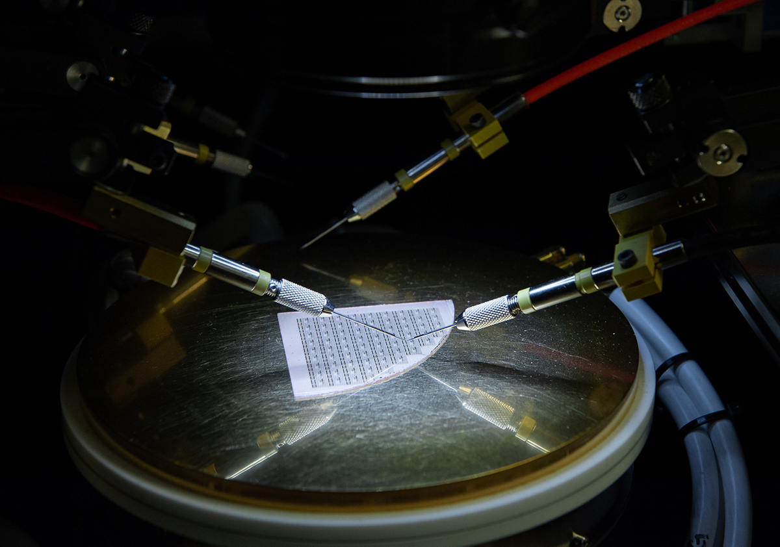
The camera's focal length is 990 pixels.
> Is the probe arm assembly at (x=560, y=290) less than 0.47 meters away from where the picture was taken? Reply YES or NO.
YES
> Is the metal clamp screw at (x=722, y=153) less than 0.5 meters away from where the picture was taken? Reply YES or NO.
YES
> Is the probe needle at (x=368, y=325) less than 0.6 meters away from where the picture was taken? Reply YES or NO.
YES
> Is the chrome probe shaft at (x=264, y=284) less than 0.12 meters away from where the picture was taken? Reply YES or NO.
NO
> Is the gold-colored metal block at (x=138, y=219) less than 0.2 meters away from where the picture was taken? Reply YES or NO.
NO
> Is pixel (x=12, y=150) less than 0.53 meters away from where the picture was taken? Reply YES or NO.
YES
